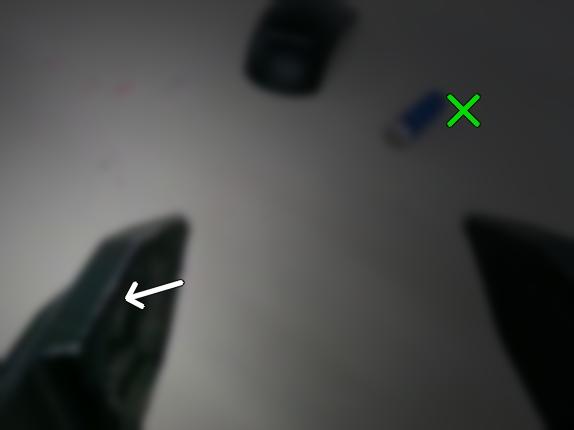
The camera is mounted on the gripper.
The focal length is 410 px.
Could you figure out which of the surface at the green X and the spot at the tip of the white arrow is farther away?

The surface at the green X.

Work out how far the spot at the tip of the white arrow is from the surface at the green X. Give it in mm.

233 mm.

